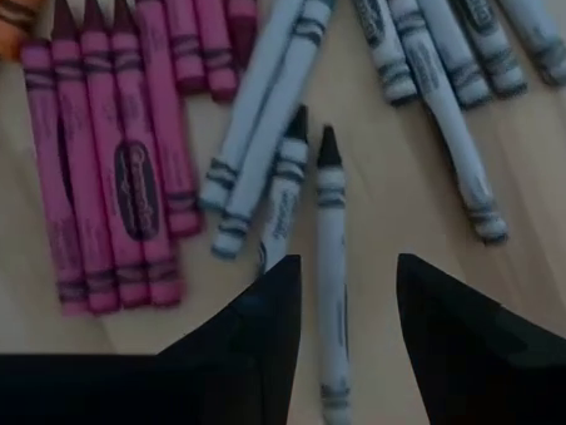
Compared with the fingertips, the grey crayon seen at <332, 265> sits off to the side by 0.3 cm to the left.
The gripper's remaining advance to be level with the grey crayon seen at <332, 265> is 1.6 cm.
